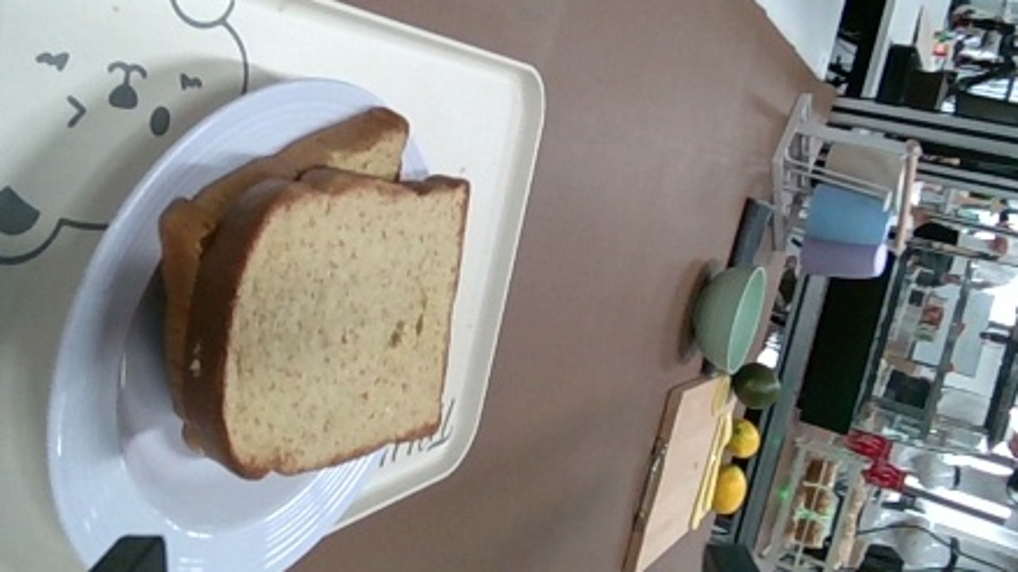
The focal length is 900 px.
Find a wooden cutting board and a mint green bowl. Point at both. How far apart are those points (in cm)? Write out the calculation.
Wooden cutting board: at (682, 454), depth ≈ 113.4 cm
Mint green bowl: at (733, 298), depth ≈ 104.1 cm
Gap across the image ≈ 20.5 cm
Depth gap = 113.4 - 104.1 = 9.3 cm
Distance = sqrt(gap across the image^2 + depth gap^2) = sqrt(20.5^2 + 9.3^2) = 22.5 cm
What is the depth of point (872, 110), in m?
1.363
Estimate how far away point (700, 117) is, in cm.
90.3
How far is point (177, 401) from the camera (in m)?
0.329
